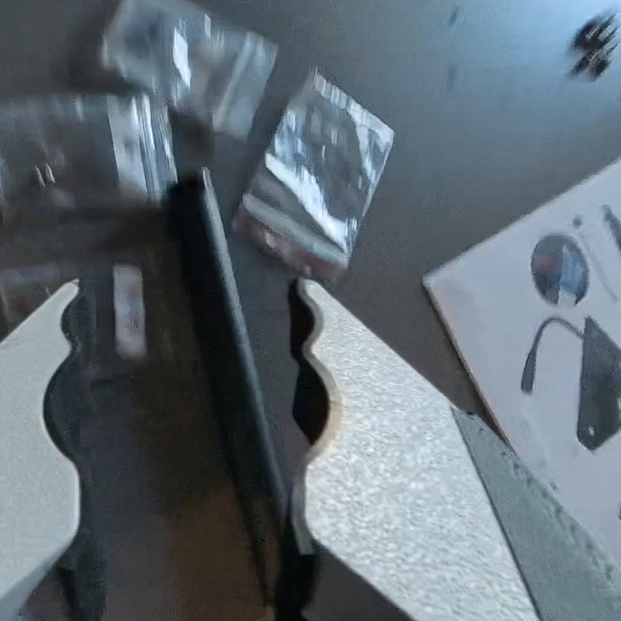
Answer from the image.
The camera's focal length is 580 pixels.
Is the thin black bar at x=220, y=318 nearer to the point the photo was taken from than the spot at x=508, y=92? yes
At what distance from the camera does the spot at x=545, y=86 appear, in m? ~0.315 m
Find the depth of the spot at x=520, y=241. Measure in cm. ~29.1 cm
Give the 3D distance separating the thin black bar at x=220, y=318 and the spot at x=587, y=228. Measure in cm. ~19.9 cm
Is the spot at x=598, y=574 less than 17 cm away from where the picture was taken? yes
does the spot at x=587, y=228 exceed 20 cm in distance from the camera yes
